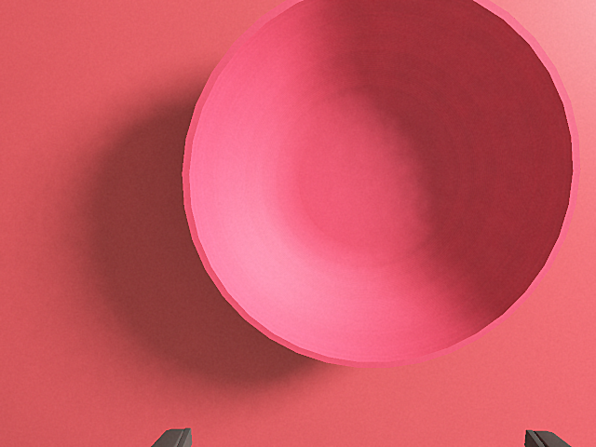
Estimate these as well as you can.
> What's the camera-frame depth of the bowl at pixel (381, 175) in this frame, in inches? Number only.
8.2
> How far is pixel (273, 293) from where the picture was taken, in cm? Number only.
20.2
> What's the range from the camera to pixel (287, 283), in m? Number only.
0.208
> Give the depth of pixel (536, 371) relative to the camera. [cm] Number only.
23.3
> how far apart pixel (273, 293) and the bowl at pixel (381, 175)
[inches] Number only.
3.1
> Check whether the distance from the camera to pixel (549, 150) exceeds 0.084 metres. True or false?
True.
